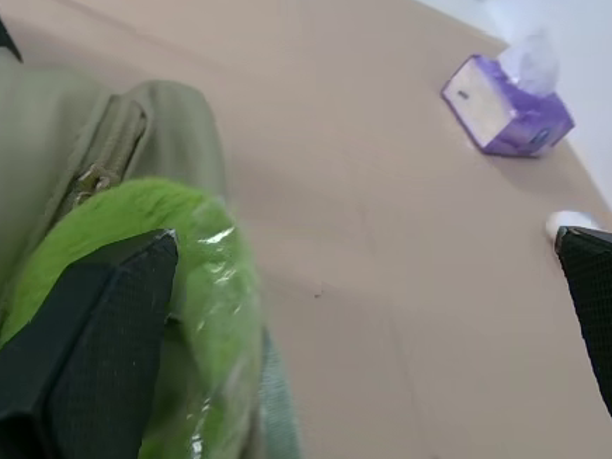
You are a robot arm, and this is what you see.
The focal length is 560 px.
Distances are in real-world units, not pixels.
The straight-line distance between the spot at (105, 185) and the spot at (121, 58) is 28.2 cm.
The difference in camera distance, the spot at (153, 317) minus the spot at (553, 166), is -52.3 cm.
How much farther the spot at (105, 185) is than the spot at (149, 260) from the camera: 3.6 cm.
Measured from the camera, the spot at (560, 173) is 61.4 cm away.
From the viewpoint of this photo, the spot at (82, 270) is 7.8 cm away.
